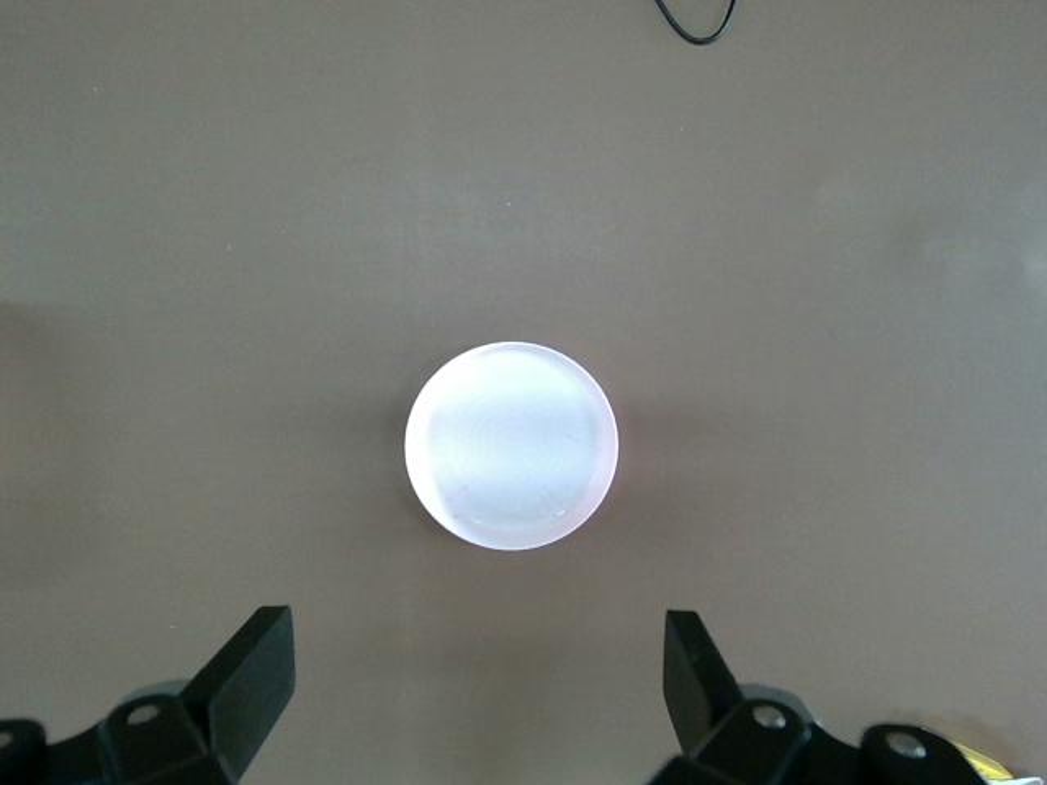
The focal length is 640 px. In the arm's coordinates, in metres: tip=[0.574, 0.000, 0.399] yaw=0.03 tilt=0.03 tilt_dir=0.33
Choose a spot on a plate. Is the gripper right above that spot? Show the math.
Plate: at (511, 442)
Where the gripper would land: (498, 415)
Gap right in the picture ≈ 0.011 m
Gap up in the picture ≈ -0.024 m
Picture right, in the arm's axes = (cos(yaw), sin(yaw)) = (cos(0.03), sin(0.03)) = (1.000, 0.030)
Picture up, in the arm's axes = (-sin(yaw), cos(yaw)) = (-0.030, 1.000)
Move = gap right × picture right + gap up × picture up = 0.011 × (1.000, 0.030) + (-0.024) × (-0.030, 1.000) = (0.012, -0.024) m
New position = tip + move = (0.574, 0.000) + (0.012, -0.024) = (0.586, -0.024) m
Length of the move = √(0.012² + (-0.024)²) = 0.027 m
Lined up (within 0.02 m)? 0.027 ≥ 0.02, so no
